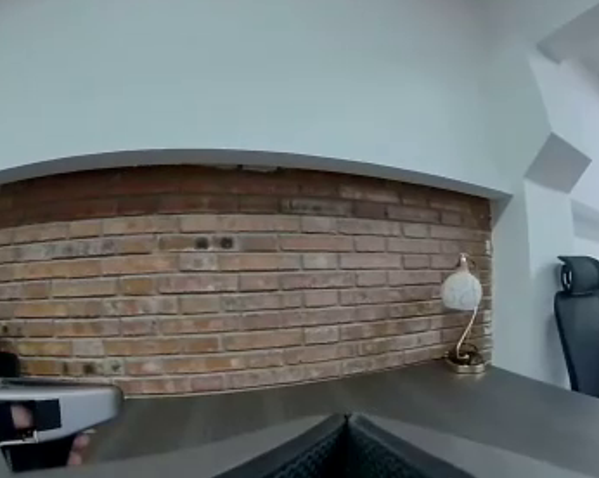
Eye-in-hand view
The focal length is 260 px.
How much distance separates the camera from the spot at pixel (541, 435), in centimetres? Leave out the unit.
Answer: 27.6
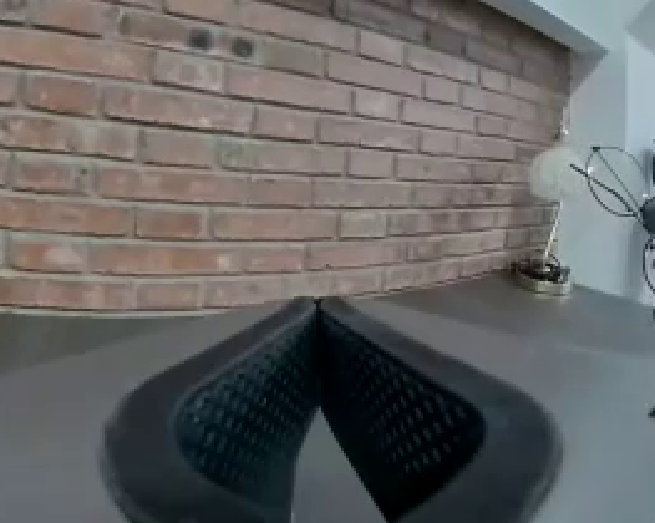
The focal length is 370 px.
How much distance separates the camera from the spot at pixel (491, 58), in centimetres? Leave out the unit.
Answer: 79.0
